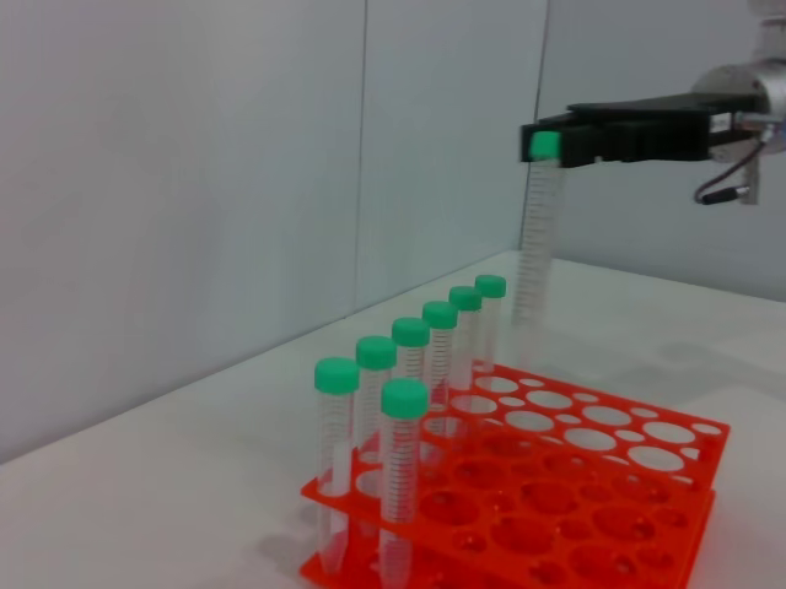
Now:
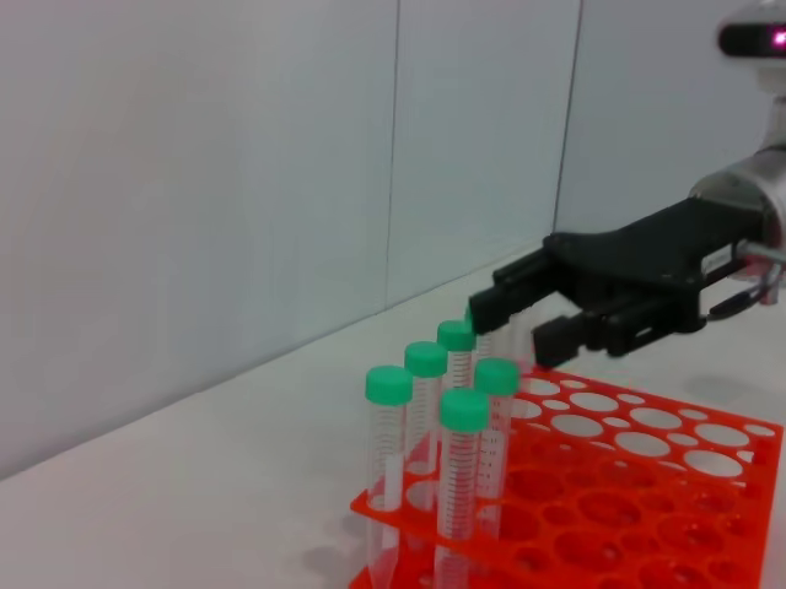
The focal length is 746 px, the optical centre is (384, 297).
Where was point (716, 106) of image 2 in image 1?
hidden
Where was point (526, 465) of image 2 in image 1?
[475, 457]
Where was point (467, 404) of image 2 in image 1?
[409, 393]
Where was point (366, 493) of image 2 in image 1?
[316, 480]
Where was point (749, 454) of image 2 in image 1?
[694, 451]
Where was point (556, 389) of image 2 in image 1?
[515, 387]
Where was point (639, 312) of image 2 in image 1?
moved
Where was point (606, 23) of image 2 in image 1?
[577, 38]
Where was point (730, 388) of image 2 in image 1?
[684, 391]
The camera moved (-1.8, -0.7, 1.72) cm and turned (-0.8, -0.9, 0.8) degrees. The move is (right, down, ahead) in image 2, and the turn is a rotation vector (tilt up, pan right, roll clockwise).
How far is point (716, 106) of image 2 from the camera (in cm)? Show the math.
Match in image 1: hidden, so can't triangulate
Estimated depth ≈ 86.2 cm
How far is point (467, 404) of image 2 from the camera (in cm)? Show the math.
Match in image 1: (409, 393)
Lens distortion: small
With the camera's turn undone = (409, 393) rotated by (0.8, 0.9, -0.8) degrees = (422, 382)
Parallax in x = 422 − 467 = -45 px
Pixels from centre = 422 − 384 = 38 px
Depth = (focal length × move right − pixels from centre × move ahead) ÷ parallax = (746 × (-1.8) − 38 × 1.72) ÷ (-45) = (-1342.8 − 65.36) ÷ (-45) = -1408.16 ÷ (-45) = 31.3 cm
